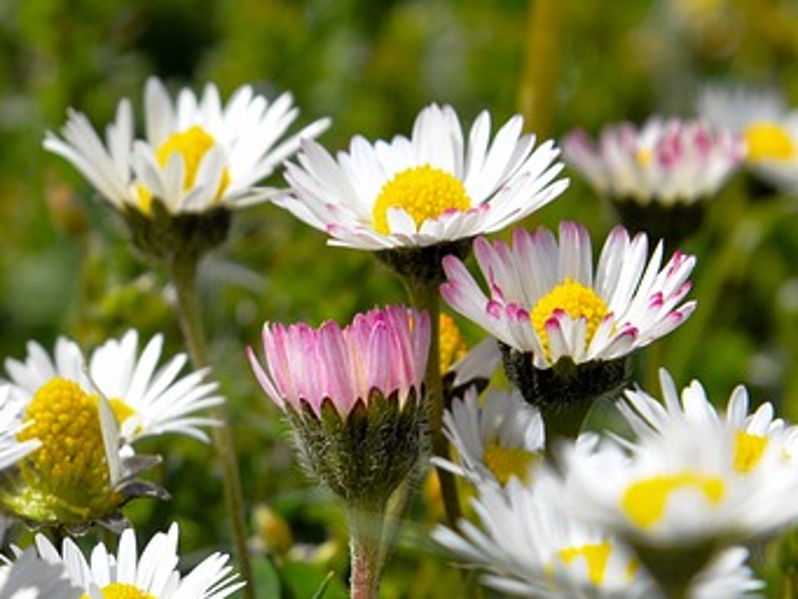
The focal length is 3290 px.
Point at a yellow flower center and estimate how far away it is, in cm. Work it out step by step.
Pixel: (66, 448)
Edge pixels: (50, 380), (92, 518)
Size in the image = √((92 − 50)² + (518 − 380)²) = 144 px
True size ≈ 1.2 cm
Distance from the camera = focal length × true size / size in the image = 3290 × 1.2 / 144 = 27.4 cm
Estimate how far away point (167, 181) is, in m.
0.299
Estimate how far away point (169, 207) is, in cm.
30.0
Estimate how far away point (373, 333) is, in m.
0.252
